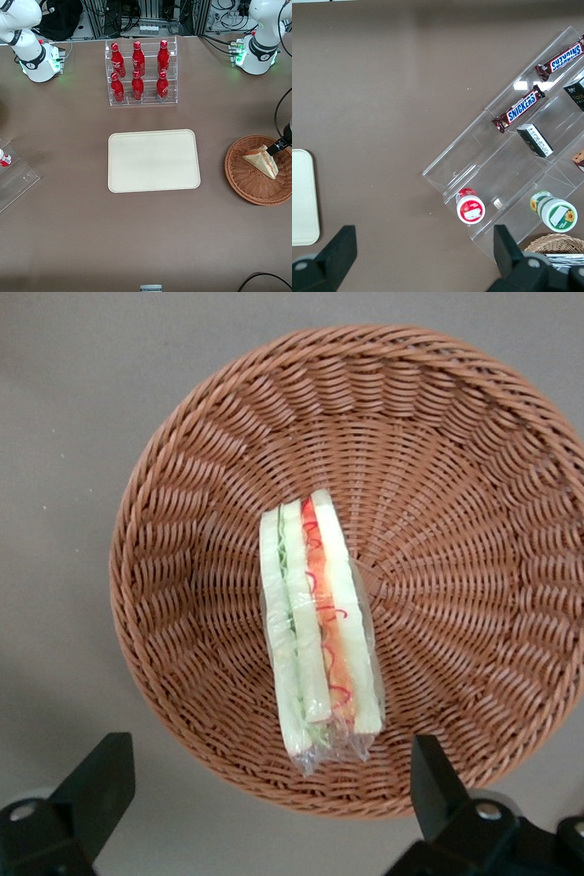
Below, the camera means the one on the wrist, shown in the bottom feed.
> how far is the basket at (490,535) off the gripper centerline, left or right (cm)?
12.9 cm right
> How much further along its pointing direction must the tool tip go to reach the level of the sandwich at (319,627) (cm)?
7.7 cm
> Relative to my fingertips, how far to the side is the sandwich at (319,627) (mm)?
17 mm right
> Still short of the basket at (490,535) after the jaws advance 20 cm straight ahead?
no
